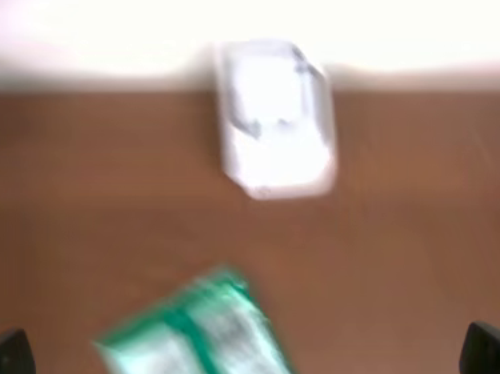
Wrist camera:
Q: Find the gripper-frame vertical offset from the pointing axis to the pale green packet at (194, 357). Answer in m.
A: Down: 0.242 metres
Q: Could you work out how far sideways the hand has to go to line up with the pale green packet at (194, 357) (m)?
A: Left: 0.053 metres
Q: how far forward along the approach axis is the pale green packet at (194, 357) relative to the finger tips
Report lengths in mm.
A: 227 millimetres
